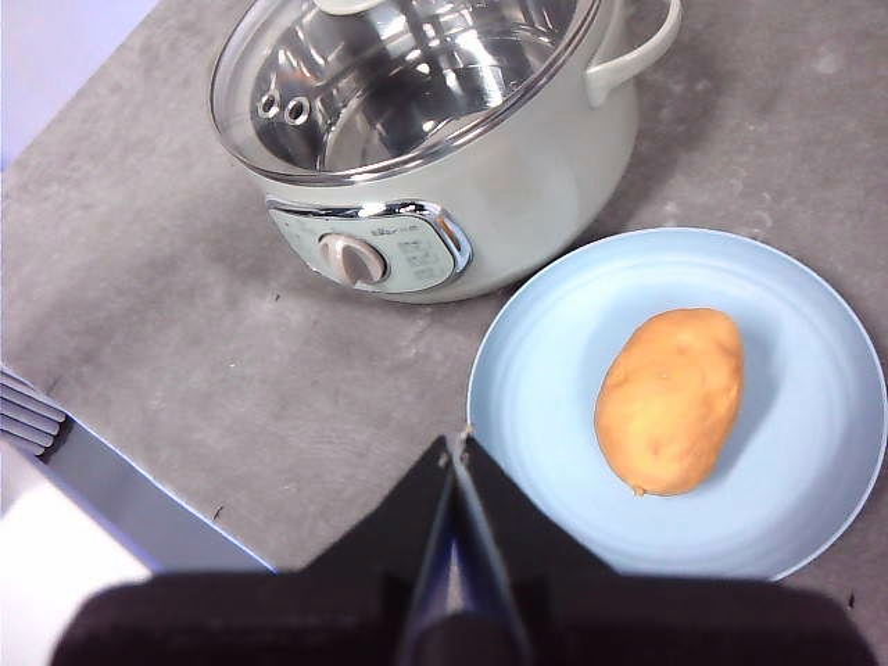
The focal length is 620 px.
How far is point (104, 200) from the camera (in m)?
0.622
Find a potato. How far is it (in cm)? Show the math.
Position in the image: (668, 405)
Opposite edges: (630, 486), (711, 309)
Span in the image = sqrt((711 - 630)**2 + (486 - 309)**2) = 195 px
Actual span ~ 9.3 cm
Distance = focal length * actual span / span in the image = 620 * 9.3 / 195 = 29.6 cm
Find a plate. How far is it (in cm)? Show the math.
Position in the image: (791, 482)
Opposite edges: (536, 276), (845, 527)
Span in the image = sqrt((845 - 536)**2 + (527 - 276)**2) = 398 px
Actual span ~ 19.8 cm
Distance = focal length * actual span / span in the image = 620 * 19.8 / 398 = 30.8 cm
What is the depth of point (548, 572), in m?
0.080
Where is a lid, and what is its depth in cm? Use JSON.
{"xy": [328, 97], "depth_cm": 44.5}
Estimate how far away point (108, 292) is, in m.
0.549
